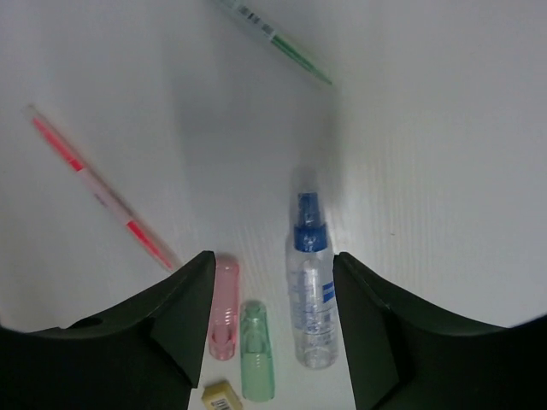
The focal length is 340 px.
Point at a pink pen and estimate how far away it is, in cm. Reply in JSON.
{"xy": [103, 201], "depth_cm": 24.1}
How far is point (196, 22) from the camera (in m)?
0.208
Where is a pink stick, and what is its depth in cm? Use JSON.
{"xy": [224, 308], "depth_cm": 25.1}
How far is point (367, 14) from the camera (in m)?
0.203
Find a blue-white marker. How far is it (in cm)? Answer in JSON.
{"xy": [312, 299], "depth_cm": 22.6}
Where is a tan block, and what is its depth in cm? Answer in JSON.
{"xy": [223, 397], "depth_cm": 27.3}
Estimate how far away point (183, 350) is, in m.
0.097
